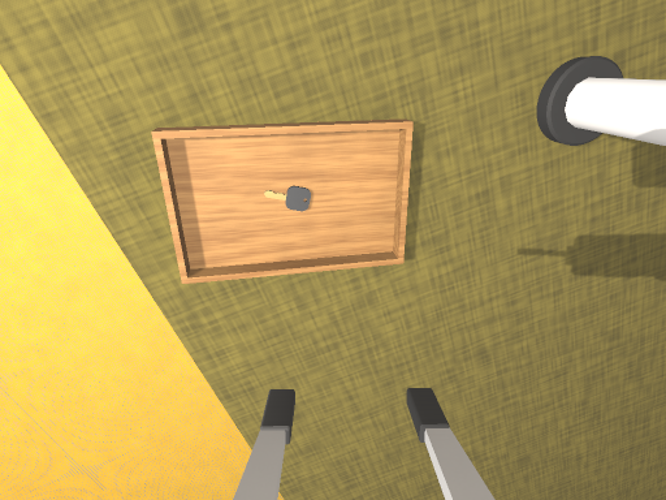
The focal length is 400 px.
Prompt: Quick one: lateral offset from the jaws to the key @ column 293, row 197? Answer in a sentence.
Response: Compared with the fingertips, the key @ column 293, row 197 sits off to the side by 0.043m left.

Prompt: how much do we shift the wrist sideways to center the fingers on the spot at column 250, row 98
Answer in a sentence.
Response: The left/right displacement of the spot at column 250, row 98 relative to the tool tip is 0.081m left.

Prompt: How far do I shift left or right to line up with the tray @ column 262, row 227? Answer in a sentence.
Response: To be in line with the tray @ column 262, row 227, the fingertips should slide 0.079m left.

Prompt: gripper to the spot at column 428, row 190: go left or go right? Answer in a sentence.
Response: Aligning the TCP with the spot at column 428, row 190 requires a shift to the right.

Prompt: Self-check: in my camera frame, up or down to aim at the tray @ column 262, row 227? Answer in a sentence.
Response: In my own camera frame, to point at the tray @ column 262, row 227 I have to go up.

